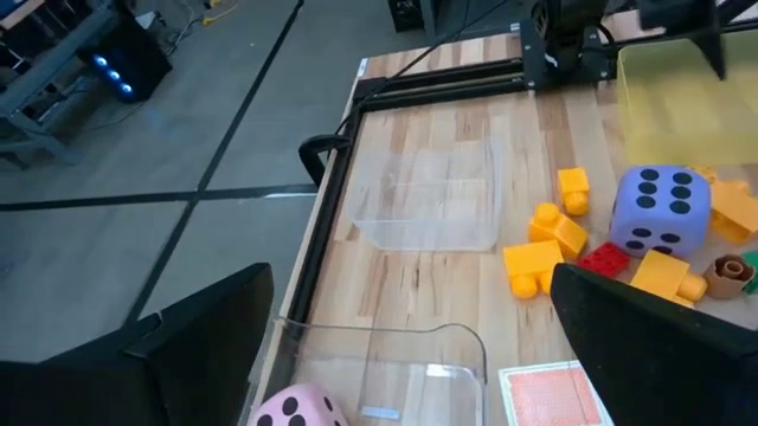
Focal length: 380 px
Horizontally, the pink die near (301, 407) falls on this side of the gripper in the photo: left
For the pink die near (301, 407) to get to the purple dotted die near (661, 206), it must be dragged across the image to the right.
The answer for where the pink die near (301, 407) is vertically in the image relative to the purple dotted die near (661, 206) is down.
